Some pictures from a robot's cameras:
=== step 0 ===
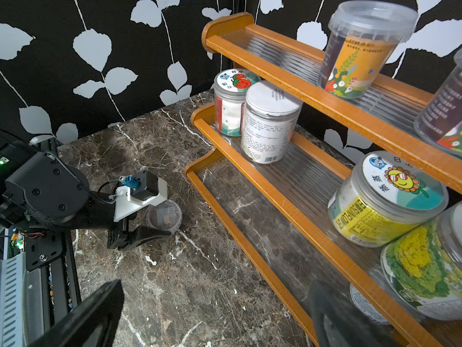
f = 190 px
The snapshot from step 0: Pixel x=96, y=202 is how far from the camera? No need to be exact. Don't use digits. twenty-seven centimetres
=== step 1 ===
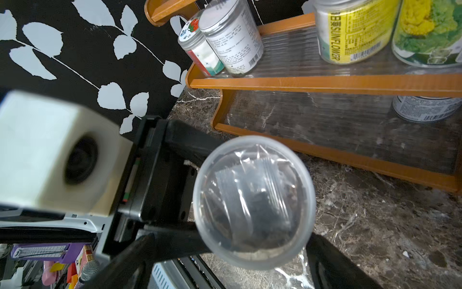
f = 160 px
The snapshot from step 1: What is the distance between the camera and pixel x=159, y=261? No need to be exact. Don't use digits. ten centimetres
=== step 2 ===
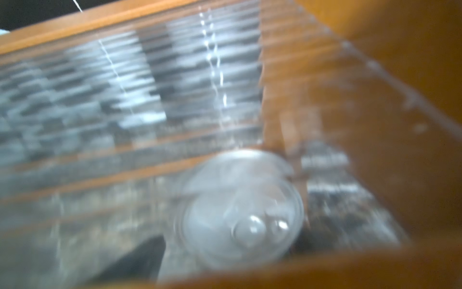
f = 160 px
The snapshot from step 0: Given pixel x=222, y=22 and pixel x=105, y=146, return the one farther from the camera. pixel x=105, y=146
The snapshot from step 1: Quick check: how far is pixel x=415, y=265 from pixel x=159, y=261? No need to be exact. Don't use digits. thirty-four centimetres
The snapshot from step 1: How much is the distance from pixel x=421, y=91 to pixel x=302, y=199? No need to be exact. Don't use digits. nineteen centimetres
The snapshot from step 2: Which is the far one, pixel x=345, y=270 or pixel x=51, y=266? pixel x=51, y=266
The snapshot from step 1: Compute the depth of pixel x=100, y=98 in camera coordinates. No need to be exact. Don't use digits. sixty centimetres
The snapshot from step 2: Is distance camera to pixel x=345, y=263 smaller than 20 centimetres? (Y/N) Y
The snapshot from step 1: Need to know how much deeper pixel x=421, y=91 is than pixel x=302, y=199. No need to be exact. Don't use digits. eight centimetres
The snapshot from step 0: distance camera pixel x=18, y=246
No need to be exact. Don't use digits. thirty-eight centimetres
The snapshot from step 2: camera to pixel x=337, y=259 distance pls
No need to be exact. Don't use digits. fourteen centimetres
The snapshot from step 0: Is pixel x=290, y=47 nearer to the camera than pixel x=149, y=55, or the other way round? pixel x=290, y=47
